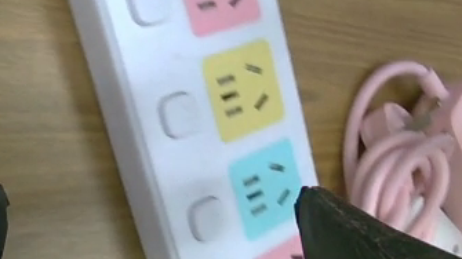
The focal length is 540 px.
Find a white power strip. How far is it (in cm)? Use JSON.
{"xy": [184, 40], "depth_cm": 19.6}
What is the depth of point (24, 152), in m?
0.20
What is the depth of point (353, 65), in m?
0.28
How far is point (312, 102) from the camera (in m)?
0.27
